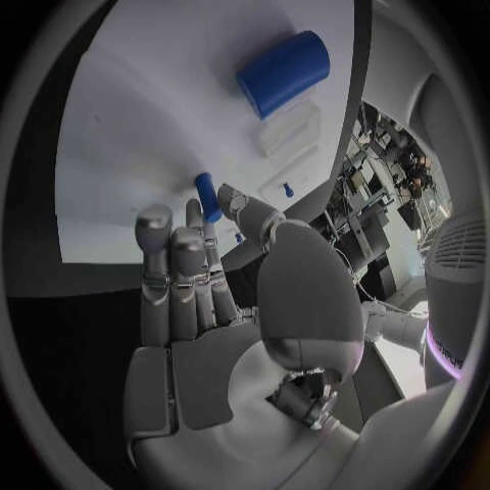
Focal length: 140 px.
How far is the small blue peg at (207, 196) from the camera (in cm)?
12.0
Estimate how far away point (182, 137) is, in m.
0.09
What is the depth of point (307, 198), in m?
0.36
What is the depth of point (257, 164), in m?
0.17
